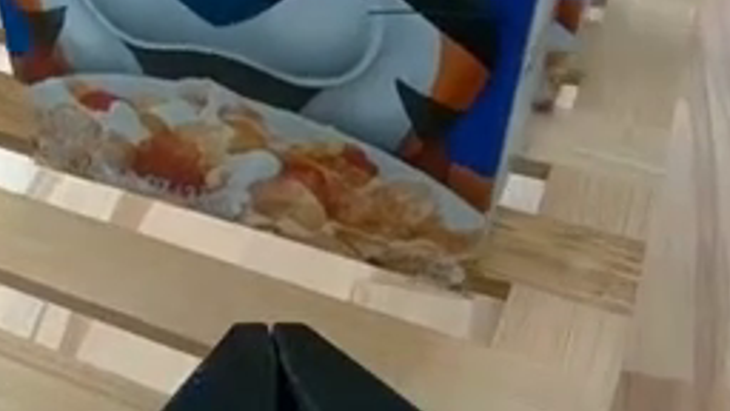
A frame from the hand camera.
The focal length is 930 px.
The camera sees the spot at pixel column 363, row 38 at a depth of 11cm.
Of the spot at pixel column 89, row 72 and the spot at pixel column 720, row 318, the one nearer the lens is the spot at pixel column 89, row 72.
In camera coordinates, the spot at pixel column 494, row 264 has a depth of 14cm.
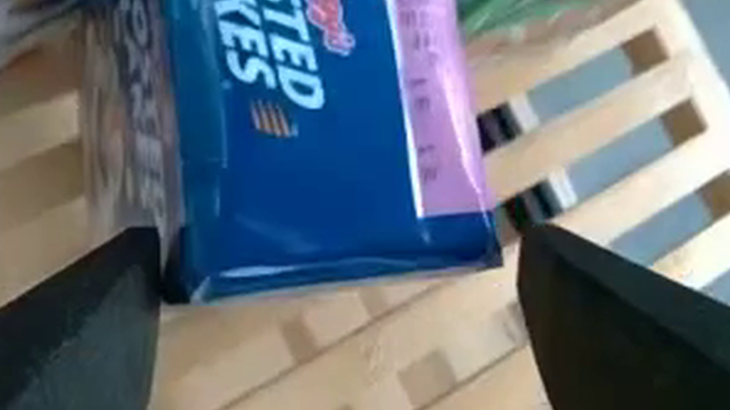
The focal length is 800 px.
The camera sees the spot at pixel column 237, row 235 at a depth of 10cm.
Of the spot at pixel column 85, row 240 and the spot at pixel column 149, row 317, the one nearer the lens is the spot at pixel column 149, row 317.
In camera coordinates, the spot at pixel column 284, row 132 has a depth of 10cm.
